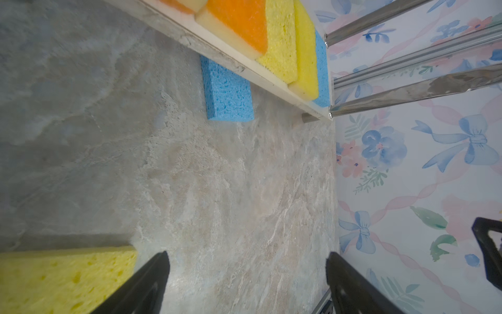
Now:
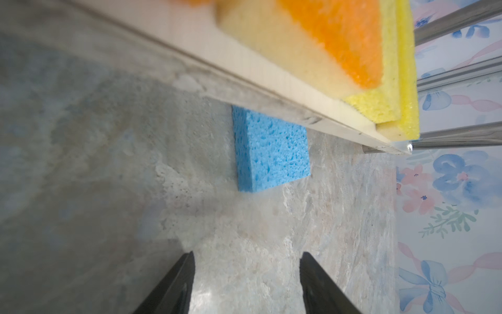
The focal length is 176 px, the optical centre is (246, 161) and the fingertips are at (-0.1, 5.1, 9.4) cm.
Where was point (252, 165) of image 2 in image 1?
[214, 101]
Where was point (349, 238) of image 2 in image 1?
[290, 178]
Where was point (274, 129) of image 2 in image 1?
[228, 84]
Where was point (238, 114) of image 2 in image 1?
[205, 72]
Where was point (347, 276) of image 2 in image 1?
[288, 203]
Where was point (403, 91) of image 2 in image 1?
[299, 64]
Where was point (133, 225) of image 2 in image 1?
[151, 119]
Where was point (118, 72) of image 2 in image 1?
[141, 40]
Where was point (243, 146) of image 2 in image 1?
[209, 91]
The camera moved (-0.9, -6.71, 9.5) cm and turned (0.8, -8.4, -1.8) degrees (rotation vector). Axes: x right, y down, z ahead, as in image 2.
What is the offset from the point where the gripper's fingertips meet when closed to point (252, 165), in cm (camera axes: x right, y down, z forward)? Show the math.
Same point in image 1: (214, 101)
Lens distortion: small, but non-square pixels can throw off triangulation
Depth: about 11.9 cm
Right of the camera = (x - centre x) * depth / focal length = (252 - 246) * 11.9 / 176 = 0.4 cm
Down from the camera = (y - centre y) * depth / focal length = (165 - 161) * 11.9 / 176 = 0.3 cm
From the fingertips = (right, down, depth) - fingertips = (0.4, 0.3, 11.9) - (-0.1, 5.1, 9.4) = (0.5, -4.8, 2.5) cm
Between the fingers? no
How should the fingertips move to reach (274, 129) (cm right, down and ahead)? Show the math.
Same point in image 1: (228, 84)
Lens distortion: small, but non-square pixels can throw off triangulation
Depth: about 13.8 cm
Right of the camera: about 2.2 cm
Down from the camera: about -2.3 cm
From the fingertips = (right, down, depth) - fingertips = (2.2, -2.3, 13.8) - (-0.1, 5.1, 9.4) = (2.3, -7.4, 4.4) cm
Between the fingers? no
